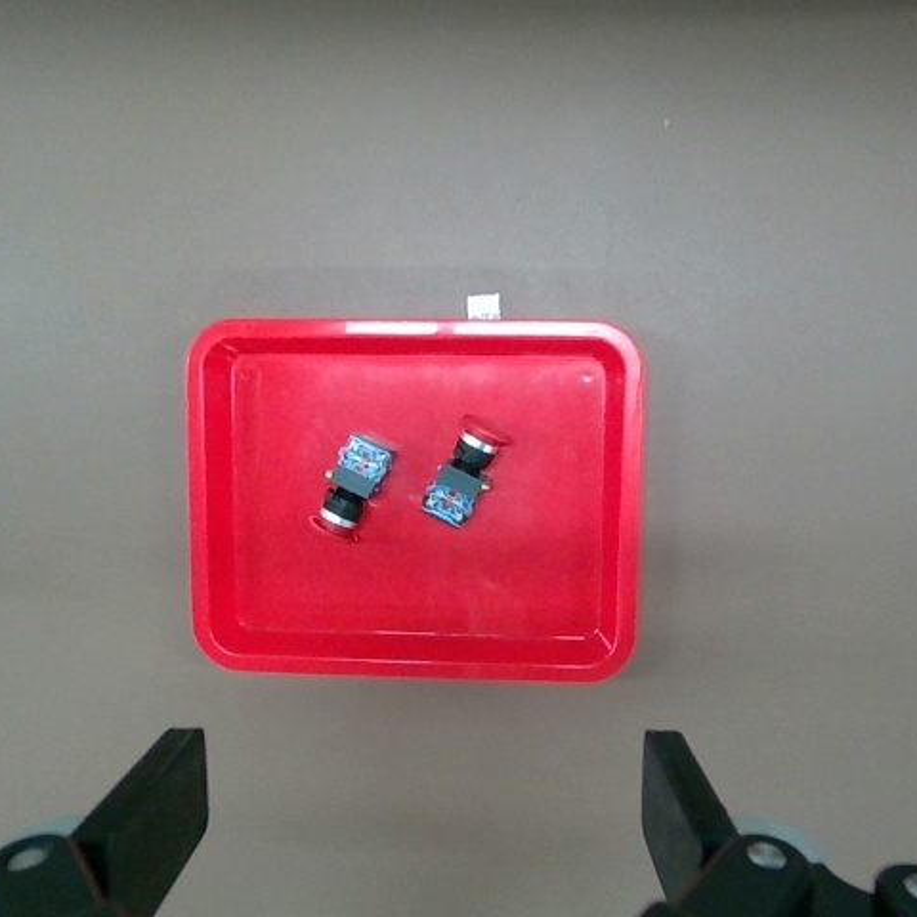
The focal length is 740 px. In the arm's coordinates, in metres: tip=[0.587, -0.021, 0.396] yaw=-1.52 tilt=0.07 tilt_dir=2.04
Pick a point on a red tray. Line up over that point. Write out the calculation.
Red tray: pixel (520, 593)
Spot straight below the gripper: (497, 485)
Offset right in the picture ~ 0.017 m
Offset up in the picture ~ -0.084 m
Picture right, in the arm's axes = (cos(yaw), sin(yaw)) = (cos(-1.52), sin(-1.52)) = (0.051, -0.999)
Picture up, in the arm's axes = (-sin(yaw), cos(yaw)) = (0.999, 0.051)
Move = offset right * picture right + offset up * picture up = 0.017 * (0.051, -0.999) + (-0.084) * (0.999, 0.051) = (-0.083, -0.021) m
Target = tip + move = (0.587, -0.021) + (-0.083, -0.021) = (0.504, -0.042) m
Length of the move = sqrt((-0.083)**2 + (-0.021)**2) = 0.086 m
Already lined up (within 0.02 m)? 0.086 >= 0.02, so no
